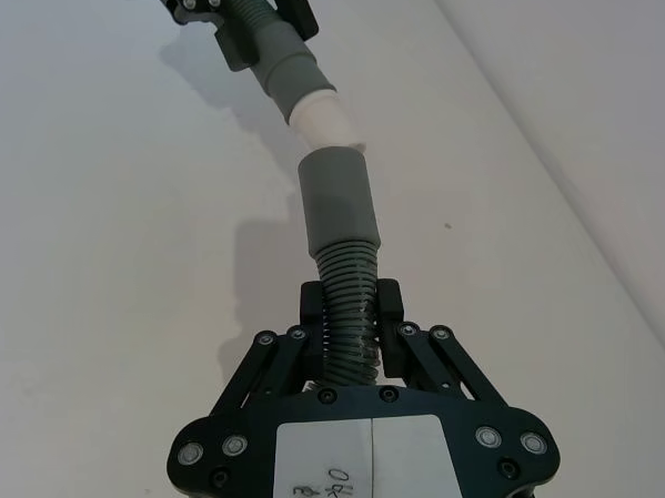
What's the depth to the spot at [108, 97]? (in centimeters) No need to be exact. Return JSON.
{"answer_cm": 28}
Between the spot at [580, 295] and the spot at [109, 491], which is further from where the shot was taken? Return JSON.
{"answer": "spot at [580, 295]"}
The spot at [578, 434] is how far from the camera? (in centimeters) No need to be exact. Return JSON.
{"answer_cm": 29}
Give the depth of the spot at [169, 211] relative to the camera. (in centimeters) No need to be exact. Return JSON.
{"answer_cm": 26}
